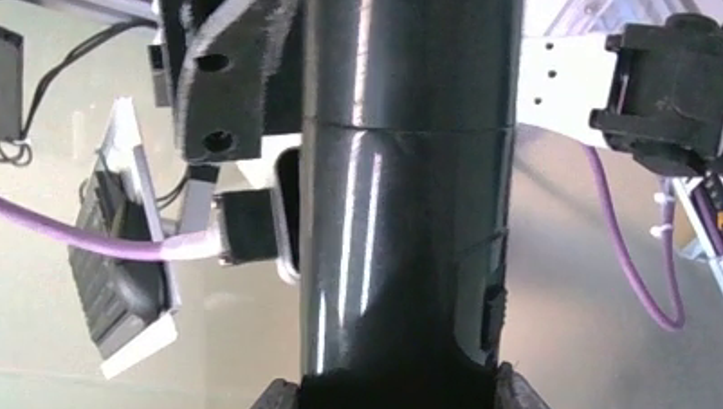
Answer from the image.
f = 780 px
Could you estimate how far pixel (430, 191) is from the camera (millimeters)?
120 millimeters

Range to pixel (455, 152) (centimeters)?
12.0 centimeters

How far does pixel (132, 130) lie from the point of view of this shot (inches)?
25.0 inches

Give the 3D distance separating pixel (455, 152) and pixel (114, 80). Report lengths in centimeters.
73.8 centimeters

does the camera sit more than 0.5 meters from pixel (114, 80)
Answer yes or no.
Yes

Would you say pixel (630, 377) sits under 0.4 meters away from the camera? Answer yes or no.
No

